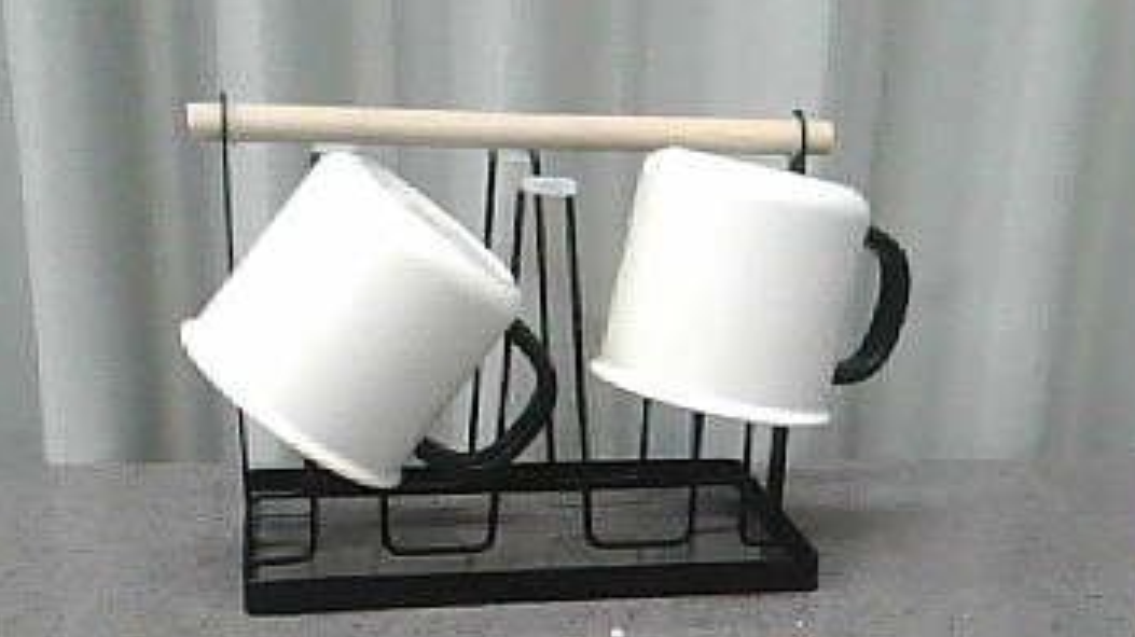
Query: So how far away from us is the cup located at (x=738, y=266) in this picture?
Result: around 55.8 cm
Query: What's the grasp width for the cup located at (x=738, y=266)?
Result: around 8.7 cm
